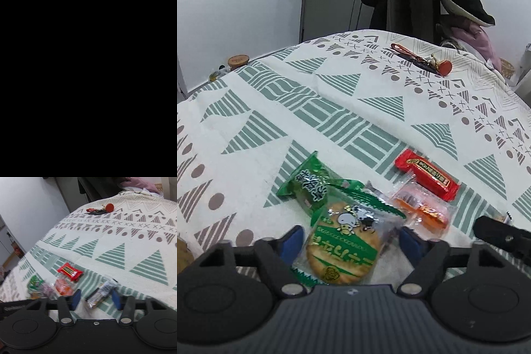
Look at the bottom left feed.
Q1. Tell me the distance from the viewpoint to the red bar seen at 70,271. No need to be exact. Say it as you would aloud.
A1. twenty-one centimetres

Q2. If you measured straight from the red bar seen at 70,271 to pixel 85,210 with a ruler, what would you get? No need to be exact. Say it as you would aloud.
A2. forty-two centimetres

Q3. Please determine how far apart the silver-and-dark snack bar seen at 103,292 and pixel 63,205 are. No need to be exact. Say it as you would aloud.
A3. one hundred sixty-three centimetres

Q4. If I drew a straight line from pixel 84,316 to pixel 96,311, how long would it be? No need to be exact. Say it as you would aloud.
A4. two centimetres

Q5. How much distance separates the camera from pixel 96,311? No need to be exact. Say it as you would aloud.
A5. fourteen centimetres

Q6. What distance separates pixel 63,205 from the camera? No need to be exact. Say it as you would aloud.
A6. one hundred thirty-seven centimetres

